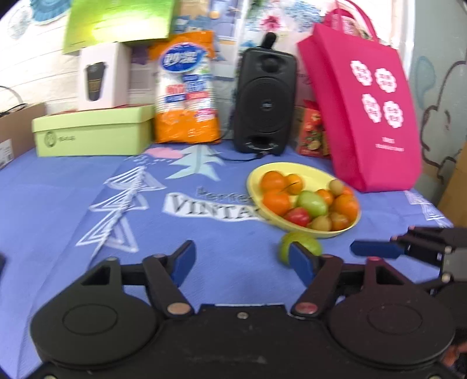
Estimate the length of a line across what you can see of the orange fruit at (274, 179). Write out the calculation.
True size: about 3.9 cm
Endpoints: (259, 183), (285, 178)
Size in the image = sqrt((285 - 259)^2 + (183 - 178)^2) = 26 px
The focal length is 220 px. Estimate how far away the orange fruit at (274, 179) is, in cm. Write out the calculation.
Distance = focal length * true size / size in the image = 220 * 3.9 / 26 = 33.0 cm
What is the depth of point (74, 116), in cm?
31.8
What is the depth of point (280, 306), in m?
0.060
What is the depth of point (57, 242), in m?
0.172
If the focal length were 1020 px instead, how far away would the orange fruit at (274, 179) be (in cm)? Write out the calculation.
Distance = focal length * true size / size in the image = 1020 * 3.9 / 26 = 153.0 cm
